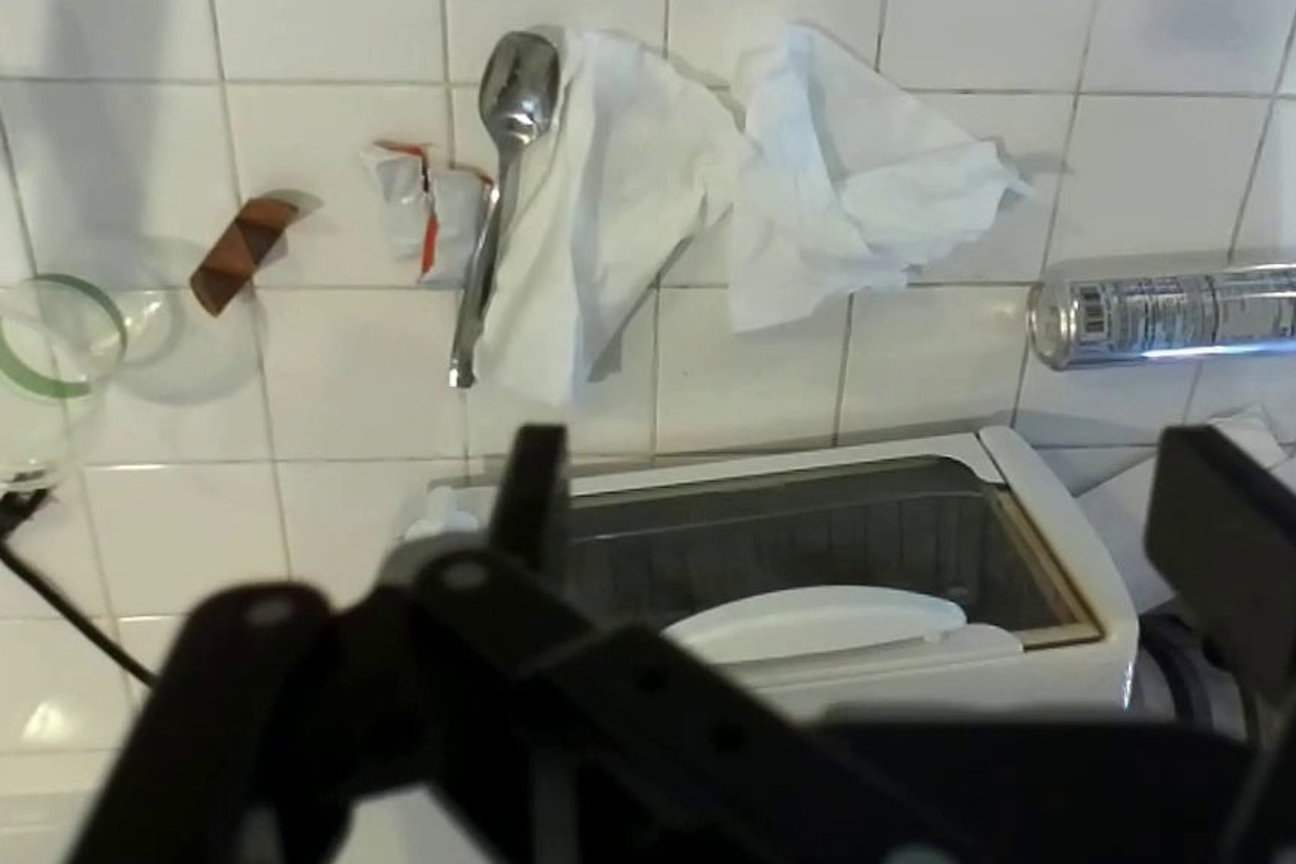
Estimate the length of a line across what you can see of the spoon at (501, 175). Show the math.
Actual size ≈ 20.3 cm
Edges: (460, 386), (530, 34)
Size in the image = √((530 − 460)² + (386 − 34)²) = 359 px
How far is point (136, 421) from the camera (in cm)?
63.2
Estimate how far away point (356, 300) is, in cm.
61.2
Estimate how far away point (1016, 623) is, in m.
0.53
